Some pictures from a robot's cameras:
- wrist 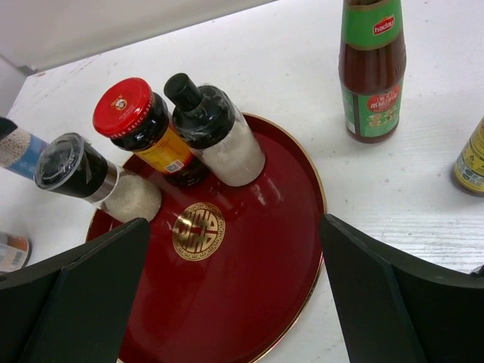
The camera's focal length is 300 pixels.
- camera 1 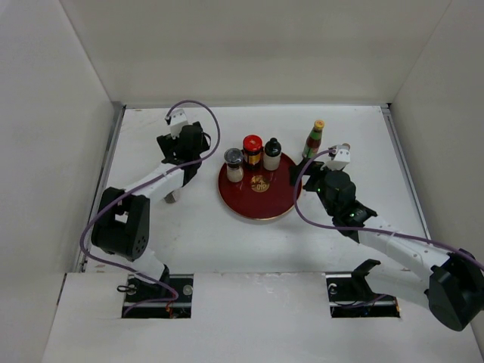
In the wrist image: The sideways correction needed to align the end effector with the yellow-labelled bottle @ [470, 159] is 18.1 centimetres to the right.
